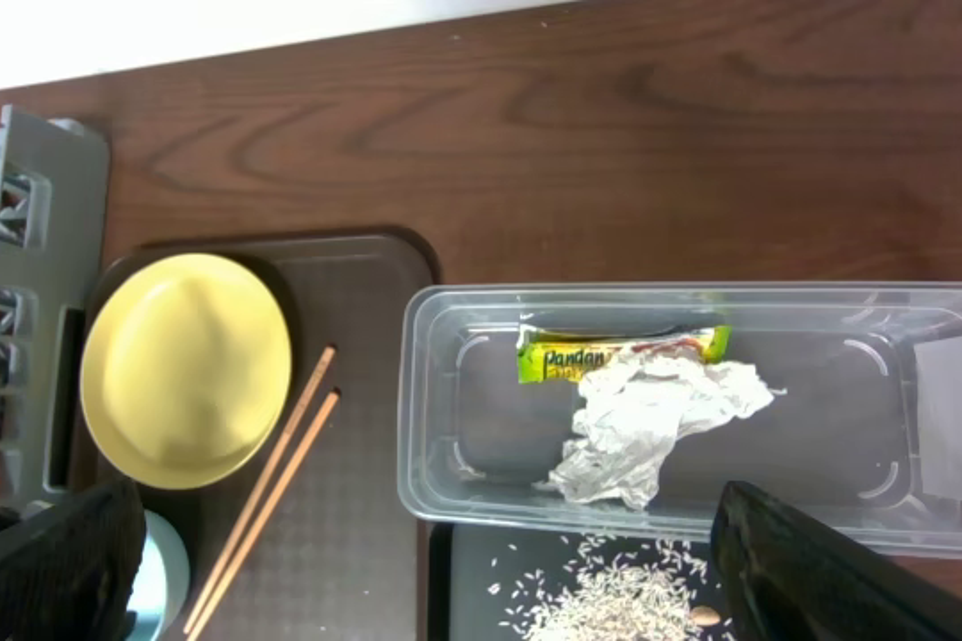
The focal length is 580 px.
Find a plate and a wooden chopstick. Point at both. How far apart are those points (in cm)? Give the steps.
Plate: pixel (186, 358), depth ≈ 47.9 cm
Wooden chopstick: pixel (328, 353), depth ≈ 45.3 cm
Difference across the image ≈ 12.3 cm
Depth difference = 47.9 - 45.3 = 2.6 cm
Distance = sqrt(difference across the image^2 + depth difference^2) = sqrt(12.3^2 + 2.6^2) = 12.6 cm
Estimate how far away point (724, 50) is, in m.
0.435
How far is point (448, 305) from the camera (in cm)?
34.8
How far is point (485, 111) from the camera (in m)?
0.467
